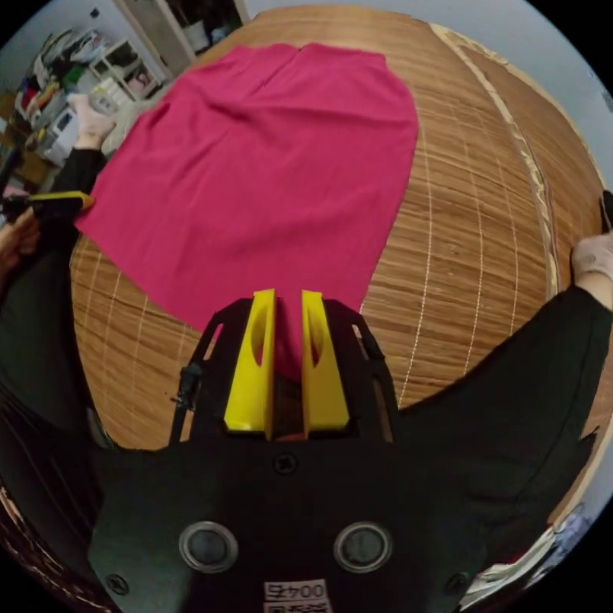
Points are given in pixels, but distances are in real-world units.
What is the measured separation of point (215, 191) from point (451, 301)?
1.026ft

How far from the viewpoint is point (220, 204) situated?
231 mm

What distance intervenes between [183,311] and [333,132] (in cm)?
30.2

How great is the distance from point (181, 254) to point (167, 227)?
0.174ft

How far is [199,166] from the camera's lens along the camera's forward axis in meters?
0.24

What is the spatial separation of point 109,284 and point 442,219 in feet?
1.53

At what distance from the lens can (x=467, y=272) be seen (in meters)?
0.20

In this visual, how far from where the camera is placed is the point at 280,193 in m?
0.23

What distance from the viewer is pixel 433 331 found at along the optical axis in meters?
0.20

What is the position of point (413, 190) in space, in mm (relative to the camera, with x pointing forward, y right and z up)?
(218, 131, 138)

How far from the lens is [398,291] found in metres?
0.21

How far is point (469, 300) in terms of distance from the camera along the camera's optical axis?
0.20 meters

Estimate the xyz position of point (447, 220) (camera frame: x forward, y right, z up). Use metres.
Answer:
(0.211, 0.170, 0.100)

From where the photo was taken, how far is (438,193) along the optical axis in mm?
216

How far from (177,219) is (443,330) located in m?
0.35

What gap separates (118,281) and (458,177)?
1.650 ft

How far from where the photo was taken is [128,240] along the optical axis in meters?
0.24

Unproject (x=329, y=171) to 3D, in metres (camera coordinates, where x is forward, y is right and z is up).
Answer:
(0.225, 0.030, 0.161)
